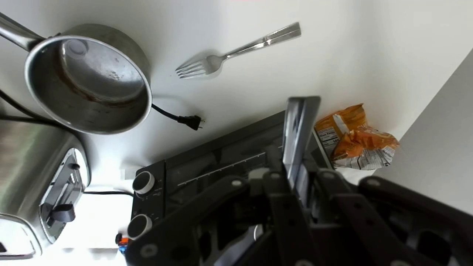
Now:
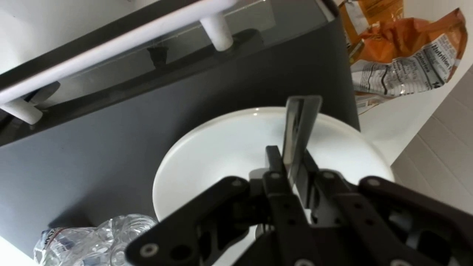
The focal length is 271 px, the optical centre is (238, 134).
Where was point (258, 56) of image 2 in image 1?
hidden
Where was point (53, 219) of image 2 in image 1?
out of view
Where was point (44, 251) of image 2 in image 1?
out of view
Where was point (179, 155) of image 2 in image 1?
hidden
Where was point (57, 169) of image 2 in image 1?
hidden
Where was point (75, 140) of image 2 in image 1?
hidden
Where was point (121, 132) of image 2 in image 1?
hidden
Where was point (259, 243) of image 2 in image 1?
on the gripper
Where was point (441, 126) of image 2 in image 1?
hidden
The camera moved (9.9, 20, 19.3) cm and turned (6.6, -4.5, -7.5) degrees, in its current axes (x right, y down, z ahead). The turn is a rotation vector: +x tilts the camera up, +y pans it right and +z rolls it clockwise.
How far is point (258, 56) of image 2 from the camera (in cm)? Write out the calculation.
In image 1: hidden, so can't triangulate
Depth: about 15.6 cm
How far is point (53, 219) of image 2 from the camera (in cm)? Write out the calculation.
In image 1: out of view, so can't triangulate
Depth: about 24.9 cm
